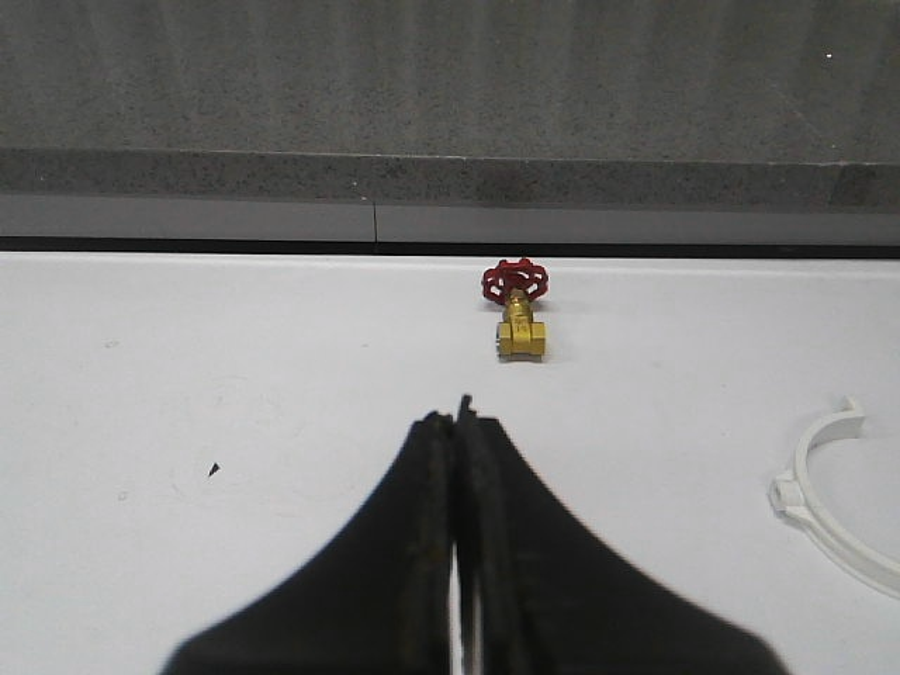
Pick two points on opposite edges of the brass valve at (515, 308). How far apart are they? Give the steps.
True size ≈ 7.1 cm
Endpoints: (515, 263), (515, 355)
Size in the image = 355 - 263 = 92 px
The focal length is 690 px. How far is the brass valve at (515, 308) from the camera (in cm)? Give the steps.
Depth = focal length × true size / size in the image = 690 × 7.1 / 92 = 53.2 cm
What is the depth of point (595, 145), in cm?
55.8
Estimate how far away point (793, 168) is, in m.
0.540
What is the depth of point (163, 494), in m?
0.407
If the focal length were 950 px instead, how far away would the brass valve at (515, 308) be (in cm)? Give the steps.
Depth = focal length × true size / size in the image = 950 × 7.1 / 92 = 73.3 cm
